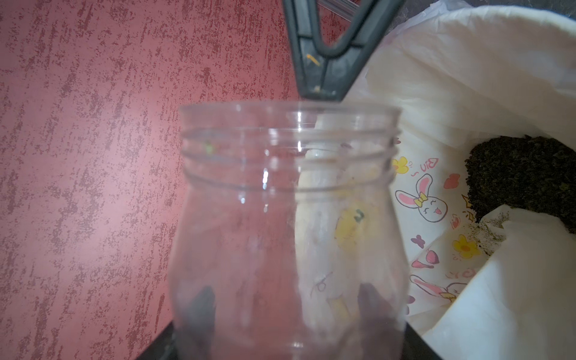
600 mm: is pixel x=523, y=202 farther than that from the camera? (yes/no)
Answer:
No.
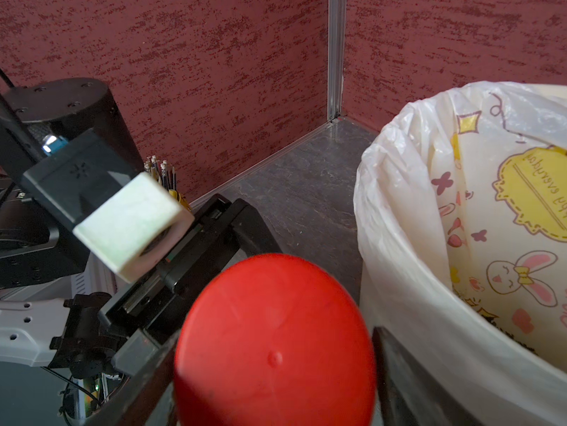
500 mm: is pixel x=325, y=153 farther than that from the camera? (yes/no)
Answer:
Yes.
